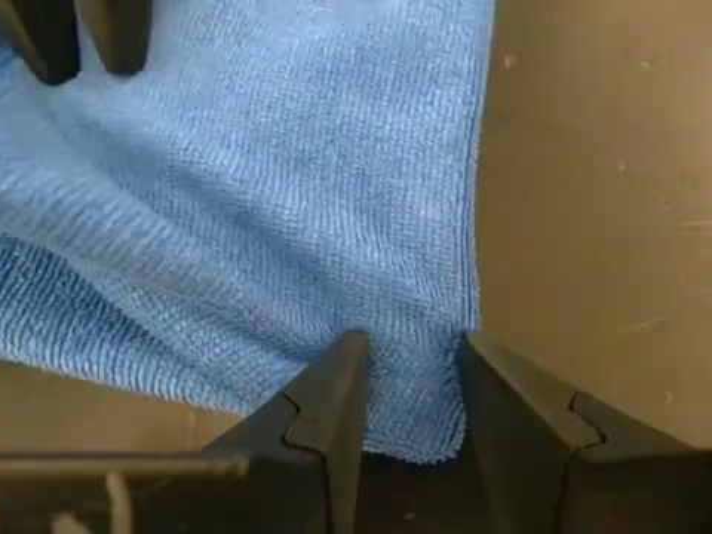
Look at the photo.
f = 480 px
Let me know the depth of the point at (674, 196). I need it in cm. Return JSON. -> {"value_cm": 11.9}
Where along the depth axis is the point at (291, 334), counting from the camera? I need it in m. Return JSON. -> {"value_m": 0.114}
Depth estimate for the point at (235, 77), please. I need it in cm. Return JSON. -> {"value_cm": 13.1}
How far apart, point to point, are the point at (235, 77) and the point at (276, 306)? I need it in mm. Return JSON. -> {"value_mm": 64}
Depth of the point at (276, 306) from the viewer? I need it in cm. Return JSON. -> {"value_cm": 11.5}
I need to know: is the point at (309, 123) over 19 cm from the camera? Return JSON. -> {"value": false}
